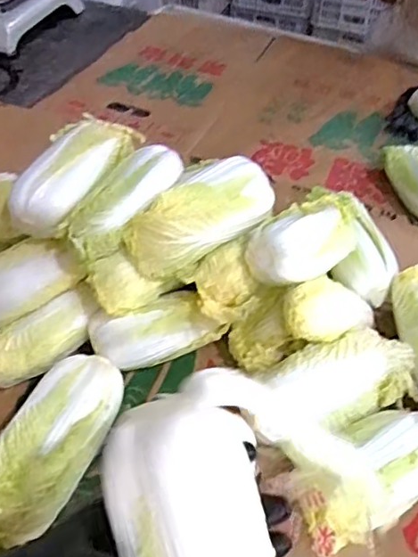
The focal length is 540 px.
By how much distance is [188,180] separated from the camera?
20.23 inches

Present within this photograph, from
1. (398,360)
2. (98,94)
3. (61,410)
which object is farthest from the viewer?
(98,94)

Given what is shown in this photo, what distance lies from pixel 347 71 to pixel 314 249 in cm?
65.4

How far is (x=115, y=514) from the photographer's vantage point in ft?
0.77

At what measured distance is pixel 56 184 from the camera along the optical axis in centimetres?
50.4

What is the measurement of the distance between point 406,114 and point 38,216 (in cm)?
64.8

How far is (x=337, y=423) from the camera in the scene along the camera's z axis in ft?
1.56

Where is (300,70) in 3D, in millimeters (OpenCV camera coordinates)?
(175, -395, 991)

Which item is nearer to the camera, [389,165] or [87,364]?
[87,364]

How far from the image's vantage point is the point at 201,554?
9.11 inches

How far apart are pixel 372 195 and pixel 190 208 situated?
0.38 metres

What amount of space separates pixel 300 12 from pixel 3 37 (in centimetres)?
177.0

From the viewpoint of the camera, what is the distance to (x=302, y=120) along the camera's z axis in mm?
887

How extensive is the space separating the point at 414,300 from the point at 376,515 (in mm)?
212

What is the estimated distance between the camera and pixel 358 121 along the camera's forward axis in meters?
0.90

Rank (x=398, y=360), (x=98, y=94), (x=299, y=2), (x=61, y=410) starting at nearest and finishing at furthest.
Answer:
(x=61, y=410) → (x=398, y=360) → (x=98, y=94) → (x=299, y=2)

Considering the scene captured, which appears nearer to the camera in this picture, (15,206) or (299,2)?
(15,206)

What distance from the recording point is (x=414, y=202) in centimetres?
71.0

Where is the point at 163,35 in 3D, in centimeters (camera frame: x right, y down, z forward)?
(-9.4, -50.3, 106.3)

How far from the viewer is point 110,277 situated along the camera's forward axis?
519mm

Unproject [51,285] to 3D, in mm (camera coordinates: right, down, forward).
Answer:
(-156, 6, 533)

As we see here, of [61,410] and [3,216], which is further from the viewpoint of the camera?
[3,216]

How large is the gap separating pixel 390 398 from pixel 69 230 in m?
0.33
